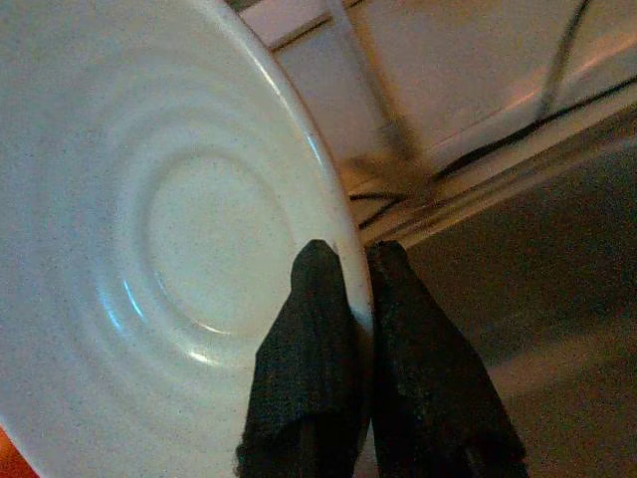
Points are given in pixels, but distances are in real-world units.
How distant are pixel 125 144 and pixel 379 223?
285 millimetres

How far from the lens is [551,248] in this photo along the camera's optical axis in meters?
0.346

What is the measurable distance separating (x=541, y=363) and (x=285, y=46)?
1.237 feet

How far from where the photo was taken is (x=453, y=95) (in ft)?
1.316

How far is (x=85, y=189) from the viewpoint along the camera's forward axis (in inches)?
6.10

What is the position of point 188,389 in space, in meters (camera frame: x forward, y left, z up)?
(0.154, 0.050, -0.061)

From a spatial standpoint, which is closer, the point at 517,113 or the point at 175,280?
the point at 175,280

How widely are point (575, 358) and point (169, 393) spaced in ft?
1.188

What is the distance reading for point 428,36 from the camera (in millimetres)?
377

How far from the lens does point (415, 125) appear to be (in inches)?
16.06

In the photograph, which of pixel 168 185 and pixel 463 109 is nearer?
pixel 168 185

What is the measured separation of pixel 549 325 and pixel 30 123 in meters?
0.413

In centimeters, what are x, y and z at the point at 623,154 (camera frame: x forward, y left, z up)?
(31.1, -24.0, 6.0)

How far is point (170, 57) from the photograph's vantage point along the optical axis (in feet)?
0.345

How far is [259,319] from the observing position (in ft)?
0.446

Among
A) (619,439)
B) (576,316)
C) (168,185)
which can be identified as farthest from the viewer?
(576,316)

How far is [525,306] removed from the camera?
0.367m

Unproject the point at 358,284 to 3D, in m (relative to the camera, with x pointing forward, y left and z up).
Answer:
(0.071, -0.007, -0.009)

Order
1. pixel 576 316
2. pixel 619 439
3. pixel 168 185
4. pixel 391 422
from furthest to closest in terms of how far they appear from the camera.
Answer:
pixel 576 316 → pixel 619 439 → pixel 168 185 → pixel 391 422

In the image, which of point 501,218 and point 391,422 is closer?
point 391,422

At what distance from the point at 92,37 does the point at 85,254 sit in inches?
3.44

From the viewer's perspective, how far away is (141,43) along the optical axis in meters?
0.107
